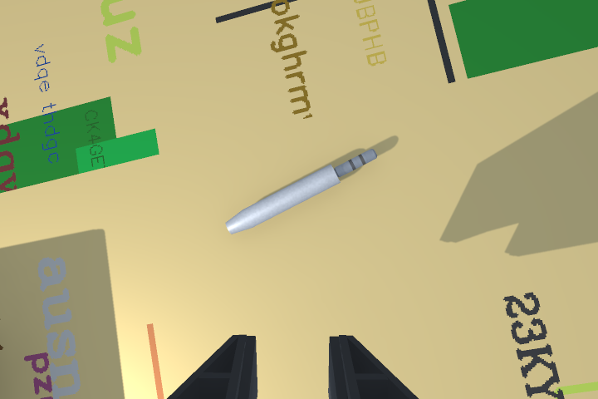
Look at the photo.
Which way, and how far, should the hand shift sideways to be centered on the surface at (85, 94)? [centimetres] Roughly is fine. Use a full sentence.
In the left-right direction, the surface at (85, 94) is displaced from the claw by 8 cm left.
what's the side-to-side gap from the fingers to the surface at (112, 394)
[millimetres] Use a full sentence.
The TCP must translate sideways to align with the surface at (112, 394), by 60 mm left.
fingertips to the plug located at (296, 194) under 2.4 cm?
no
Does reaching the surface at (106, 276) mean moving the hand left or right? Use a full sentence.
In the photo, the surface at (106, 276) is found to the left of the gripper.
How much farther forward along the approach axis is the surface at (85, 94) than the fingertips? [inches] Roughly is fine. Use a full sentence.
Measured along the approach axis, the fingertips are short of the surface at (85, 94) by 3 in.
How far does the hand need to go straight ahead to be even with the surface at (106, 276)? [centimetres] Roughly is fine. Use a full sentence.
For the fingertips to be even with the surface at (106, 276), the arm must advance 5 cm.
